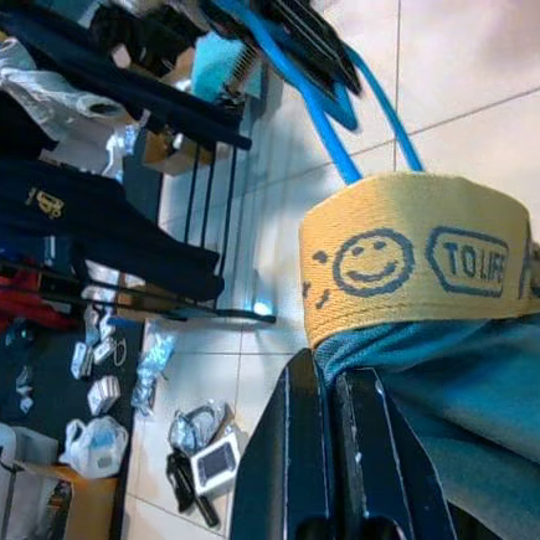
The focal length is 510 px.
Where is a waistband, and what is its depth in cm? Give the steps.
Pixel: (421, 262)
Edge pixels: (433, 175), (449, 319)
Size in the image = sqrt((449 - 433)**2 + (319 - 175)**2) = 145 px
Actual size ~ 3.1 cm
Depth = focal length * actual size / size in the image = 510 * 3.1 / 145 = 10.9 cm
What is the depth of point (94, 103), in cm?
109.0
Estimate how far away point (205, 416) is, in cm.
156.2
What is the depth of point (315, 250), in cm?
10.7
